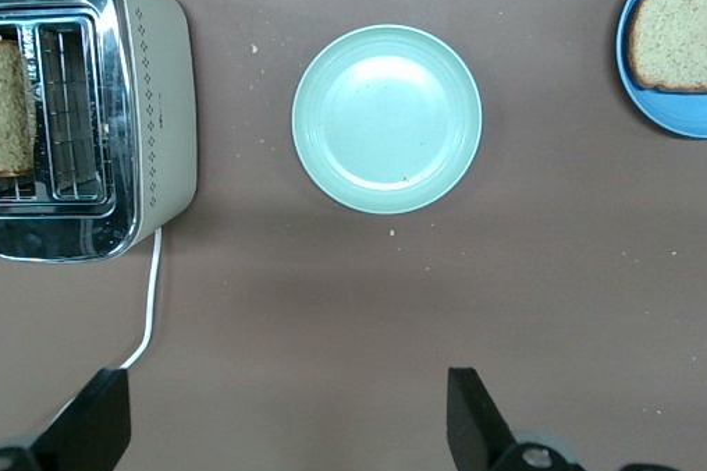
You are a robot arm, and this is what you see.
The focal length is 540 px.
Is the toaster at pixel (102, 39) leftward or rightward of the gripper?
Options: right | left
left
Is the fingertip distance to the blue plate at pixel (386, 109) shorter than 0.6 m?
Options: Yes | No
Yes
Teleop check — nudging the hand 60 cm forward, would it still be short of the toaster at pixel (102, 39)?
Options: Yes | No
No
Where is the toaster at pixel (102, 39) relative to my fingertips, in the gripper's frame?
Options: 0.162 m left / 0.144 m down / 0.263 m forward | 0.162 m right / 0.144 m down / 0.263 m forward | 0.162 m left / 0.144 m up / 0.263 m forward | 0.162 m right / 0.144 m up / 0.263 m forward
0.162 m left / 0.144 m up / 0.263 m forward
